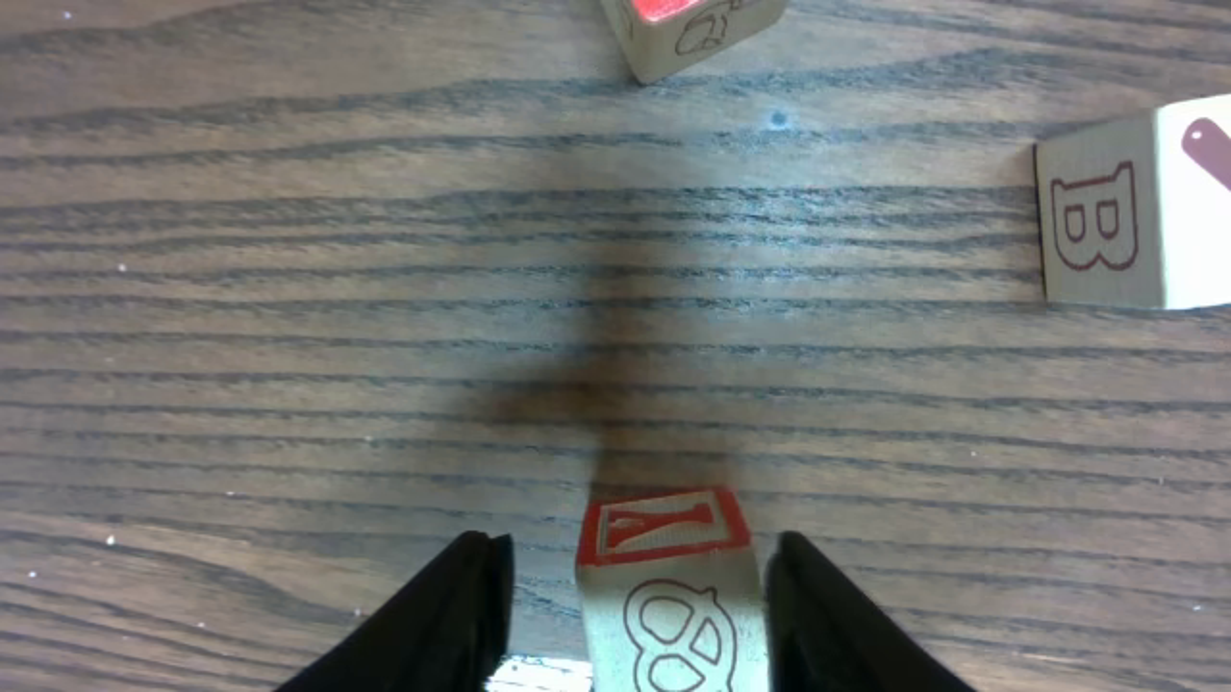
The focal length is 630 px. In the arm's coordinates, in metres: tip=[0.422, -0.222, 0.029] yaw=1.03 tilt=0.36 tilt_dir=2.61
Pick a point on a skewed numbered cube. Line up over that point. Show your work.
Skewed numbered cube: pixel (1135, 173)
Spot straight below the gripper: (611, 563)
Gap right in the picture ~ 0.080 m
Gap up in the picture ~ 0.061 m
Picture right, in the arm's axes = (cos(yaw), sin(yaw)) = (cos(1.03), sin(1.03)) = (0.515, 0.857)
Picture up, in the arm's axes = (-sin(yaw), cos(yaw)) = (-0.857, 0.515)
Move = gap right * picture right + gap up * picture up = 0.080 * (0.515, 0.857) + 0.061 * (-0.857, 0.515) = (-0.011, 0.100) m
New position = tip + move = (0.422, -0.222) + (-0.011, 0.100) = (0.411, -0.122) m
Length of the move = sqrt((-0.011)**2 + 0.100**2) = 0.101 m
Lined up before the move (within 0.02 m)? 0.101 >= 0.02, so no
